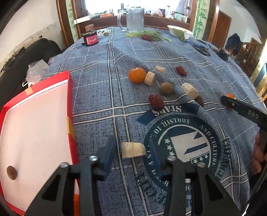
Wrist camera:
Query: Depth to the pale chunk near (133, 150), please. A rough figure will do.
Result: The pale chunk near (133, 150) sits about 10 cm away.
